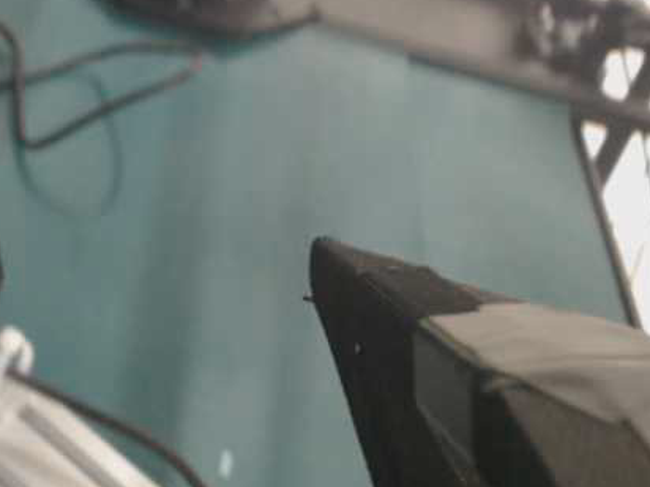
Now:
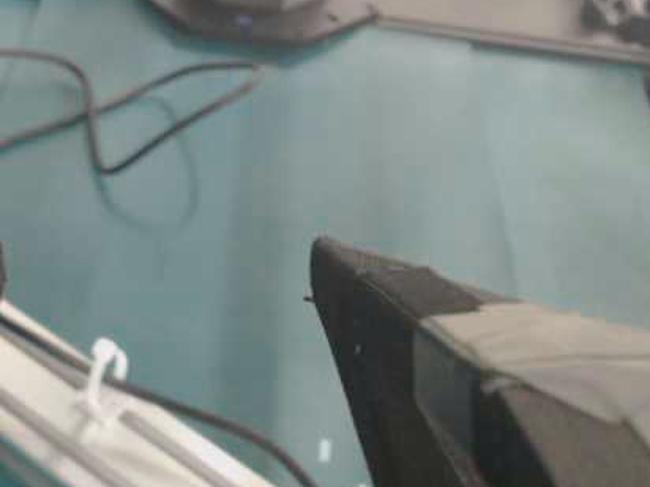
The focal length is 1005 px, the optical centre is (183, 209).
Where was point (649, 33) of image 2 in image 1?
[578, 68]
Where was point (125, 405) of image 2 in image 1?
[25, 400]
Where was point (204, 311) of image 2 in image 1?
[116, 305]
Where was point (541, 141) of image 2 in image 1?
[467, 164]
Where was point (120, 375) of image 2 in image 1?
[24, 368]
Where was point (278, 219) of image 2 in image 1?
[200, 216]
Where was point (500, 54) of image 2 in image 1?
[435, 70]
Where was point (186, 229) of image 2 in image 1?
[106, 216]
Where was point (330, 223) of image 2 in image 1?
[256, 223]
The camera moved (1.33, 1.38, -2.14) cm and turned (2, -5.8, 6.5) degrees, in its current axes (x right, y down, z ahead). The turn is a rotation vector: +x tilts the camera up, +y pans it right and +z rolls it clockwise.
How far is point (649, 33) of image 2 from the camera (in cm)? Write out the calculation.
In image 1: (578, 68)
Lens distortion: small
Without the rotation = (578, 68) rotated by (-2, 5.8, -6.5) degrees = (680, 47)
Parallax in x = 680 - 649 = 31 px
Pixels from centre = 680 - 183 = 497 px
Depth = (focal length · move right - pixels from centre · move ahead) / parallax = (1005 · 1.33 - 497 · (-2.14)) / 31 = (1336.65 - (-1063.58)) / 31 = 2400.23 / 31 = 77.4 cm
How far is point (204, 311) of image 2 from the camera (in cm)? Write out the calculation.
In image 1: (116, 305)
Lens distortion: small
Without the rotation = (116, 305) rotated by (-2, 5.8, -6.5) degrees = (231, 342)
Parallax in y = 342 - 311 = 31 px
Pixels from centre = 342 - 209 = 133 px
Depth = (focal length · move down - pixels from centre · move ahead) / parallax = (1005 · 1.38 - 133 · (-2.14)) / 31 = (1386.9 - (-284.62)) / 31 = 1671.52 / 31 = 53.9 cm
